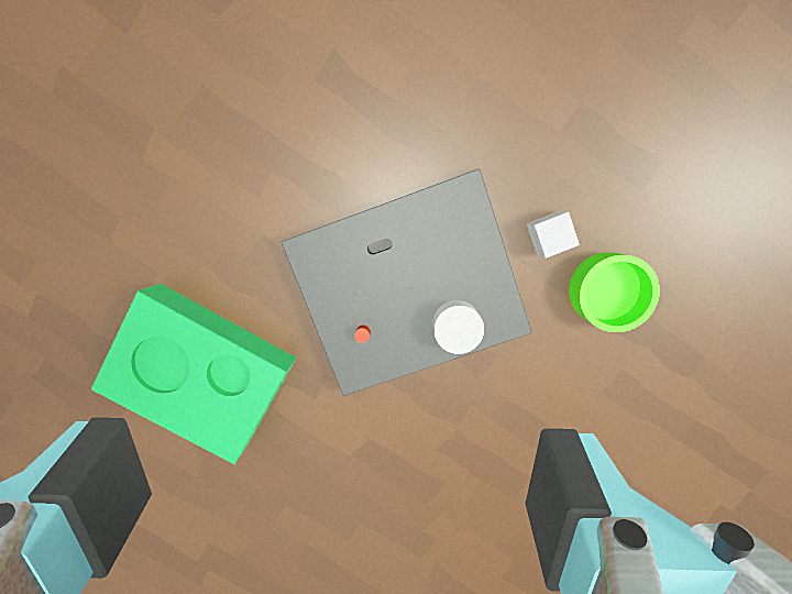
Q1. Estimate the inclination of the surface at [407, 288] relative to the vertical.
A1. 90 deg.

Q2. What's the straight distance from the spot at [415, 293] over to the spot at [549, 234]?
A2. 2.8 in.

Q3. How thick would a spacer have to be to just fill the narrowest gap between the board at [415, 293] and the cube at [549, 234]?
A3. 0.6 in.

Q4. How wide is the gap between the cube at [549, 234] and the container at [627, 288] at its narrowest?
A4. 0.5 in.

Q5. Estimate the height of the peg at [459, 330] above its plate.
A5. 0.5 in.

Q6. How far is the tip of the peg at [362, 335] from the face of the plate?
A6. 0.3 in.

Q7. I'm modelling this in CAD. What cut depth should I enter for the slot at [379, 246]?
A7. 0.4 in.

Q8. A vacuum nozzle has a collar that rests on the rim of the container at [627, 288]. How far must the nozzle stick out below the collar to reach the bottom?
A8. 0.5 in.

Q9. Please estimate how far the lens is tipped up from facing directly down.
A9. 11 deg.

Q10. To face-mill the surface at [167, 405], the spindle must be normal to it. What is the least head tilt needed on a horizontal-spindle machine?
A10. 90 deg.

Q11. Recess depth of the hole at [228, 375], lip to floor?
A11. 0.2 in.

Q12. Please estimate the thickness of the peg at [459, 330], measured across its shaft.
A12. 1.0 in.

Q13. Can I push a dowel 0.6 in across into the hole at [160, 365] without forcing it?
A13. Yes.

